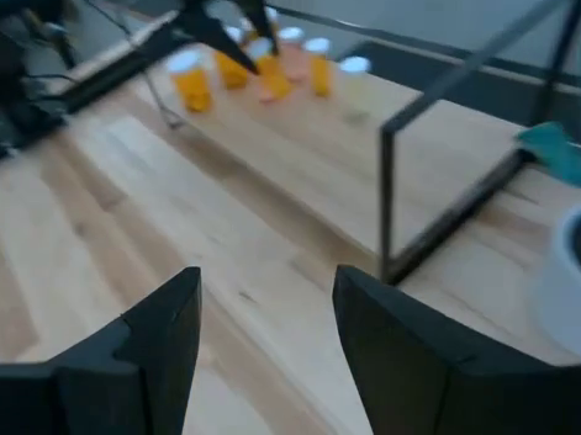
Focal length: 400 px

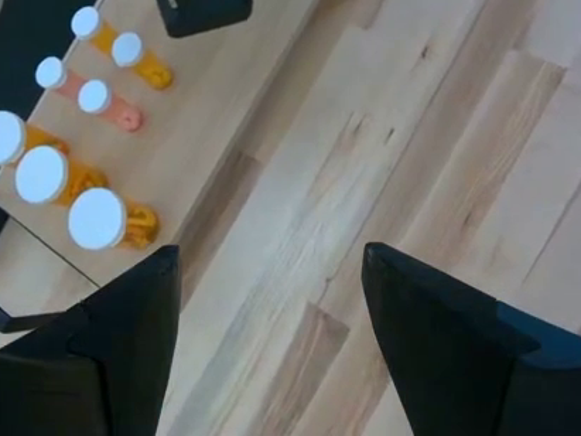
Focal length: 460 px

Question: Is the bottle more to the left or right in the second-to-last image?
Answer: Left.

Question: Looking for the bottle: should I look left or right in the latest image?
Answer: Left.

